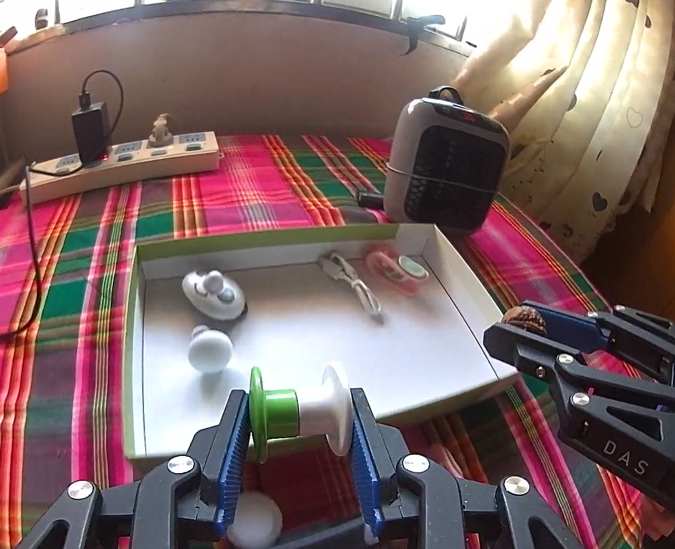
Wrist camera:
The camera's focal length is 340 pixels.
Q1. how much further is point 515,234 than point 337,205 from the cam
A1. About 0.06 m further away.

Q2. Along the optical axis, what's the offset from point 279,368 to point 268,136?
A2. By about 0.28 m.

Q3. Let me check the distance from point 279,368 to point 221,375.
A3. 0.03 m

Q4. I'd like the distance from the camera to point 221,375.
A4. 0.18 m.

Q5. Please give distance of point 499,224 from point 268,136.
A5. Around 0.35 m.

